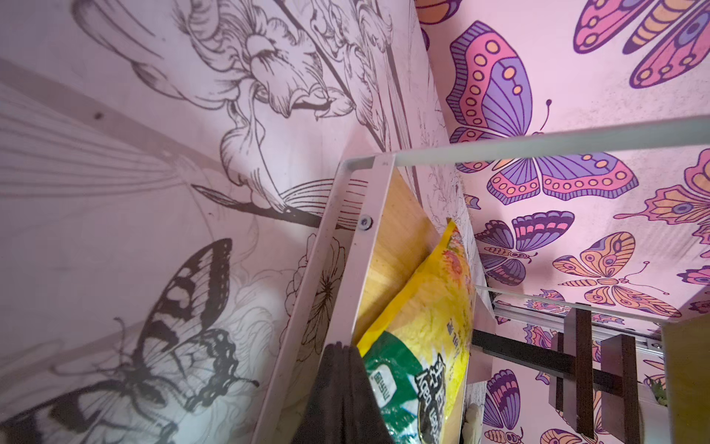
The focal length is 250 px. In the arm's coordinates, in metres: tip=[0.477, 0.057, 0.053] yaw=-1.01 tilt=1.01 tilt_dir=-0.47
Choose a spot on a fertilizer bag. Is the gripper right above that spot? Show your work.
Fertilizer bag: at (429, 314)
Spot straight below the gripper: (284, 333)
Gap right in the picture ≈ 0.059 m
Gap up in the picture ≈ 0.001 m
Picture right, in the arm's axes = (cos(yaw), sin(yaw)) = (cos(-1.01), sin(-1.01)) = (0.532, -0.847)
Picture up, in the arm's axes = (-sin(yaw), cos(yaw)) = (0.847, 0.532)
Move = gap right × picture right + gap up × picture up = 0.059 × (0.532, -0.847) + 0.001 × (0.847, 0.532) = (0.032, -0.049) m
Target = tip + move = (0.477, 0.057) + (0.032, -0.049) = (0.509, 0.008) m
Length of the move = √(0.032² + (-0.049)²) = 0.059 m
Lined up (within 0.02 m)? 0.059 ≥ 0.02, so no
